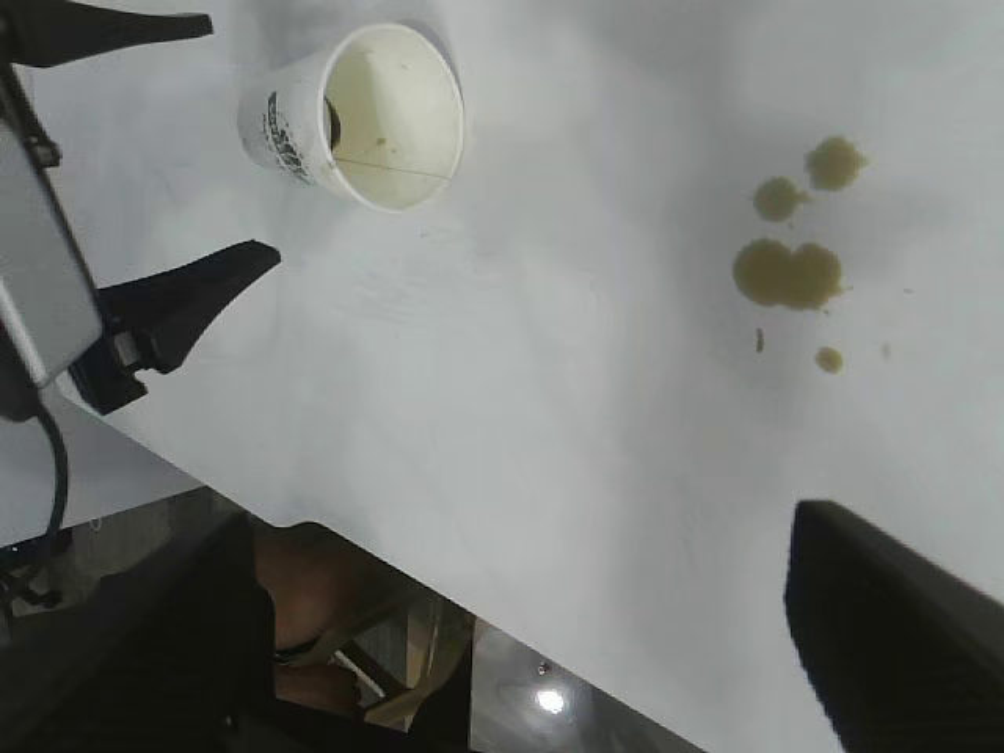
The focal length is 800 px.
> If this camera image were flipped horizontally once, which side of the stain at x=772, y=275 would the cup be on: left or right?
right
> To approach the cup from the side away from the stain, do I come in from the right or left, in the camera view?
left
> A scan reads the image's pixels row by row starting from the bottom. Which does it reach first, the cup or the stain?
the stain
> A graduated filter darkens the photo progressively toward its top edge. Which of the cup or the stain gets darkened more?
the cup
